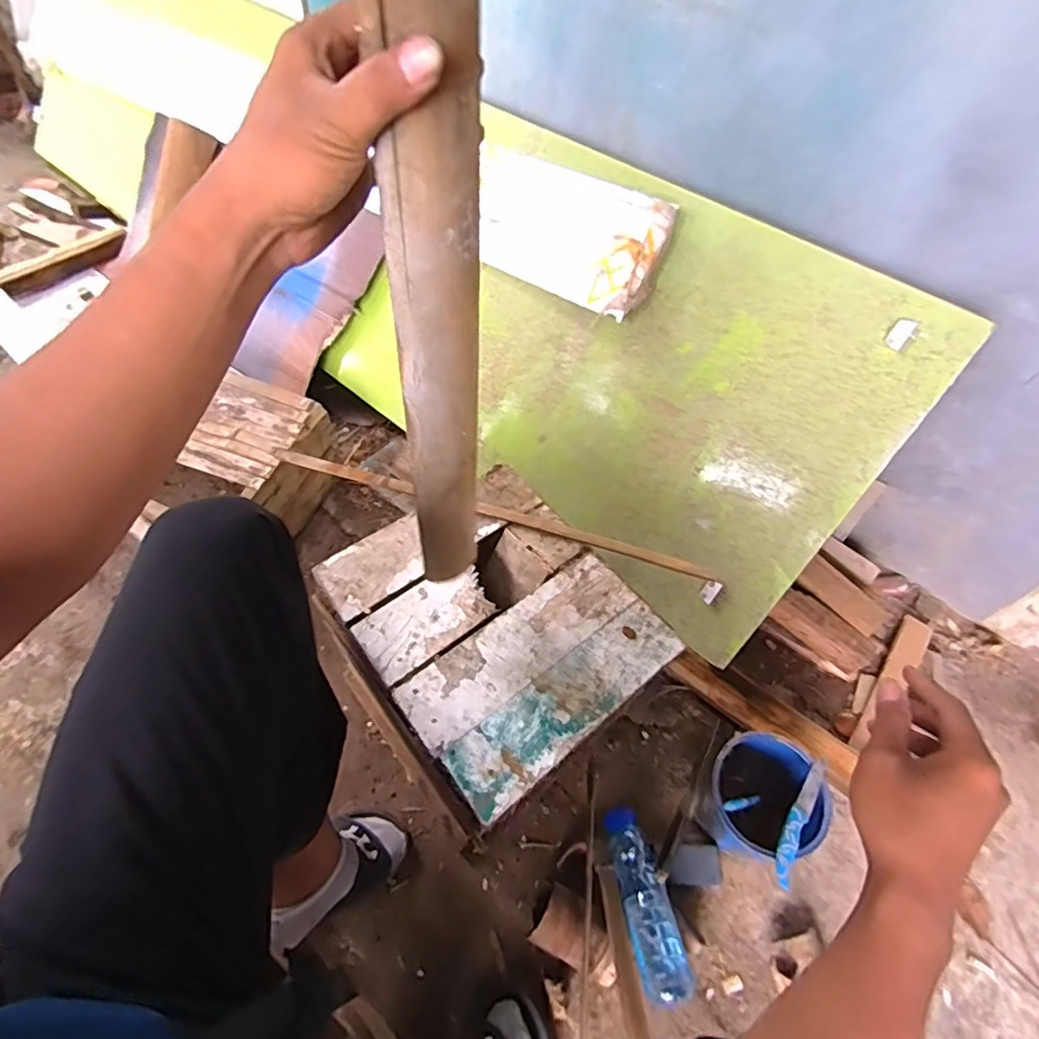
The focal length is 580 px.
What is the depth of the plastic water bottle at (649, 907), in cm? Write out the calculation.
Edge pixels: (621, 807), (674, 1006)
True size ≈ 26.6 cm
Apparent size = √((674 - 621)² + (1006 - 807)²) = 206 px
Depth = focal length · true size / apparent size = 580 · 26.6 / 206 = 74.9 cm
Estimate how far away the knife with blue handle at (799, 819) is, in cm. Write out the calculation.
Edge pixels: (824, 774), (779, 887)
True size ≈ 15.9 cm
Apparent size = √((824 - 779)² + (887 - 774)²) = 122 px
Depth = focal length · true size / apparent size = 580 · 15.9 / 122 = 75.6 cm
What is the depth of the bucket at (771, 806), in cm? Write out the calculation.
Edge pixels: (700, 805), (832, 804)
True size ≈ 18.6 cm
Apparent size = √((832 - 700)² + (805 - 804)²) = 132 px
Depth = focal length · true size / apparent size = 580 · 18.6 / 132 = 81.7 cm
